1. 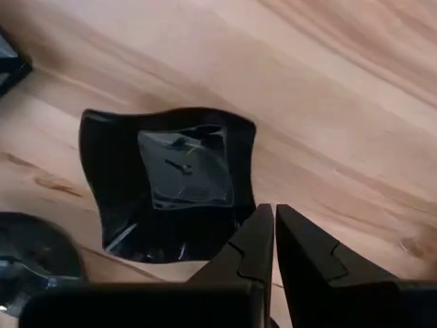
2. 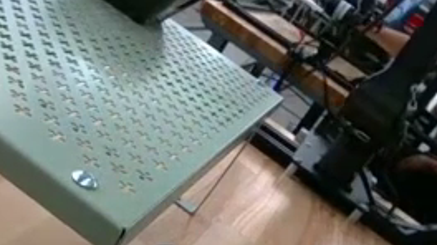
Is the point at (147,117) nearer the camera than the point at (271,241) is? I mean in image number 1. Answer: No.
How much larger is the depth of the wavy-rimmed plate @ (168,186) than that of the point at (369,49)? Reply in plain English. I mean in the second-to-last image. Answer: Estimated 3.8 centimeters.
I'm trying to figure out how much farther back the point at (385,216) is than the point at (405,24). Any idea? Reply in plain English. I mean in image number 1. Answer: Approximately 3.9 centimeters.
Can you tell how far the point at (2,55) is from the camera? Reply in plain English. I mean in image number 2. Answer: That's 23.9 centimeters.
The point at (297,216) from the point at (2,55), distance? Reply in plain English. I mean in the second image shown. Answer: approx 49.6 centimeters
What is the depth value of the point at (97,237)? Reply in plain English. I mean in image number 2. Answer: Close to 17.4 centimeters.
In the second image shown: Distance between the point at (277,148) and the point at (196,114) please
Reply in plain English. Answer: Around 54.2 centimeters.
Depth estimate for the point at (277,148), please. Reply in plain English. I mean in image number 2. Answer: Approximately 84.0 centimeters.
